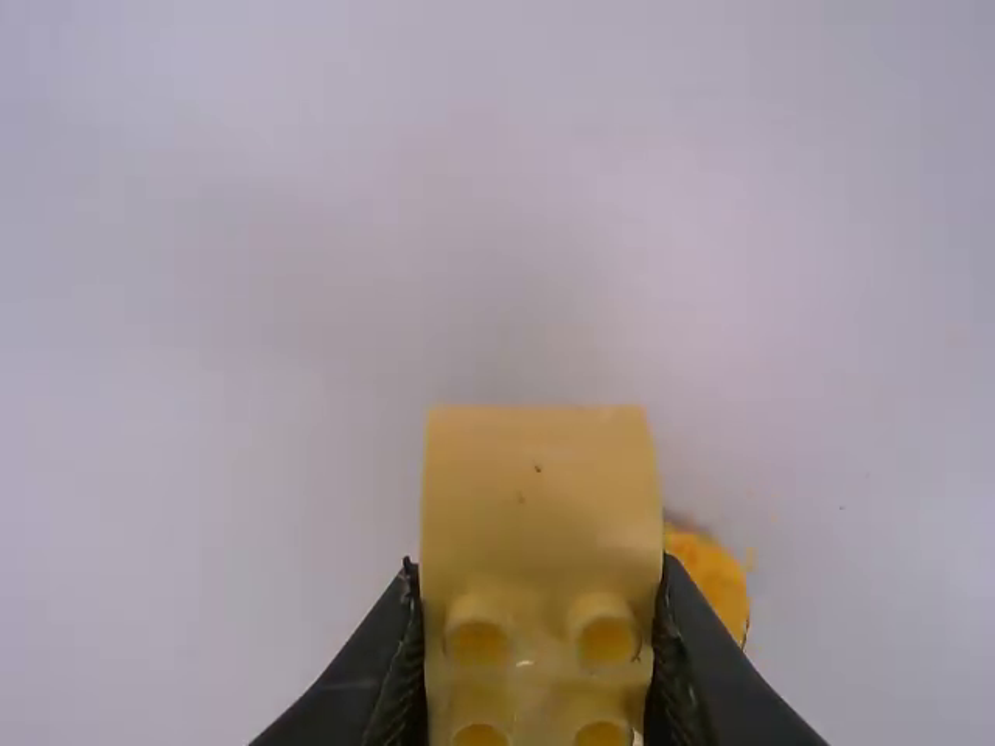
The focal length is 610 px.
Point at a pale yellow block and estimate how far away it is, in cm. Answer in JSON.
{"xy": [544, 508], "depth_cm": 8.1}
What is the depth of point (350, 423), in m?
0.193
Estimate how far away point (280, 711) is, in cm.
21.2
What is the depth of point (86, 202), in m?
0.189
